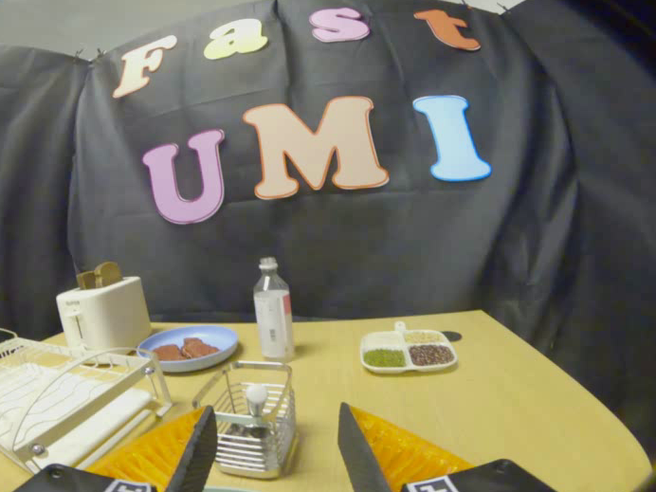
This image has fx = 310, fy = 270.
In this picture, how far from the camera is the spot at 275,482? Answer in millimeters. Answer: 210 millimeters
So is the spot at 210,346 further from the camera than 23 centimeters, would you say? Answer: yes
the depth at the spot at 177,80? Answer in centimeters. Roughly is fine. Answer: 86 centimeters
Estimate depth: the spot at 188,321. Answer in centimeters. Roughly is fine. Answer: 88 centimeters
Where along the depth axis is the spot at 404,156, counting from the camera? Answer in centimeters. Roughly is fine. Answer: 79 centimeters
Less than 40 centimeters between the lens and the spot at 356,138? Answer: no
